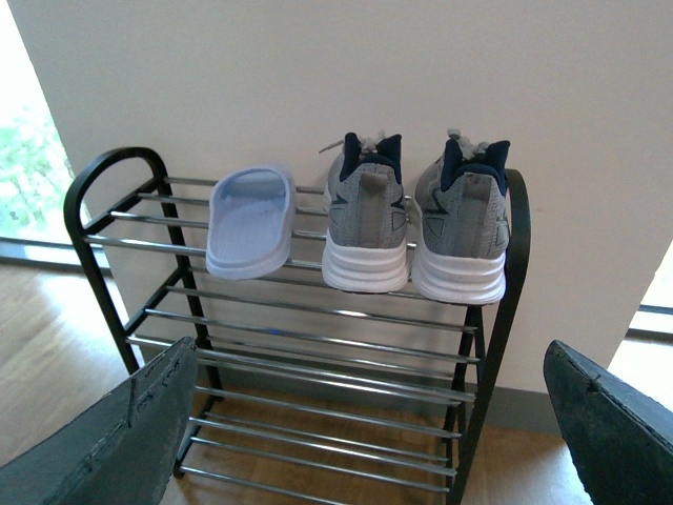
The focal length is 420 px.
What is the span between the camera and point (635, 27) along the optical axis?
0.449 meters

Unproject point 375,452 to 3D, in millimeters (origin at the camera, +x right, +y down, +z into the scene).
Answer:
(77, 381, 812)

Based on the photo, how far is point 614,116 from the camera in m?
0.498

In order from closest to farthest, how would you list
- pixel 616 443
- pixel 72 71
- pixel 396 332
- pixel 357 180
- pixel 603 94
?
pixel 616 443, pixel 357 180, pixel 603 94, pixel 72 71, pixel 396 332

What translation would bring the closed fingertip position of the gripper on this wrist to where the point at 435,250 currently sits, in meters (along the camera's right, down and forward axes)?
(0.078, -0.028, 0.262)

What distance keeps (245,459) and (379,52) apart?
0.748 meters

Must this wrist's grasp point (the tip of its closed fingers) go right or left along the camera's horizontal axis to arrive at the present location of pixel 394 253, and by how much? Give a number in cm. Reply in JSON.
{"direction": "right", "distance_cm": 4.5}

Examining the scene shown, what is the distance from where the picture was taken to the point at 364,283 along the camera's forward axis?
0.385 meters

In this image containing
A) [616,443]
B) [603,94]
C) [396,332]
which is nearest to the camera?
[616,443]

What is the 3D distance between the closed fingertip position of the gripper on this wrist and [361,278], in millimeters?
283

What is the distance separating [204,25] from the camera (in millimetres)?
527

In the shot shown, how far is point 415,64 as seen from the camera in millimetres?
504

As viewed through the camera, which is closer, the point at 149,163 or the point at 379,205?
the point at 379,205

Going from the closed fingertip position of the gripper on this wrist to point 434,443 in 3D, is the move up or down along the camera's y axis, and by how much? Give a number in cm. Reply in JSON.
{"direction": "down", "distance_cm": 35.2}

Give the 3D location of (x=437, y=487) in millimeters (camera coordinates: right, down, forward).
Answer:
(180, 408, 736)

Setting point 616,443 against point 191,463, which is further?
point 191,463

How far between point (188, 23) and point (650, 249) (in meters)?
0.688

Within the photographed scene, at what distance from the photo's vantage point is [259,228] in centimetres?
45.7

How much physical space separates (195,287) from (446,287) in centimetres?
52.8

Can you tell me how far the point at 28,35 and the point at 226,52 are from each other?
0.954ft

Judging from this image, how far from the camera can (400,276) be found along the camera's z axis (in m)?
0.396

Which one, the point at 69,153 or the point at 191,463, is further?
the point at 191,463

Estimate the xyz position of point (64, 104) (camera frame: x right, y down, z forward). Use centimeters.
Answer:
(-41.0, -23.0, 62.6)

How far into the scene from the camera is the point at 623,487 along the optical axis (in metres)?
0.075

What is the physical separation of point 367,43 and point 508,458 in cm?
76.7

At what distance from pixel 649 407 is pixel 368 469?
0.812 metres

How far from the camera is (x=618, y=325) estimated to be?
64.6cm
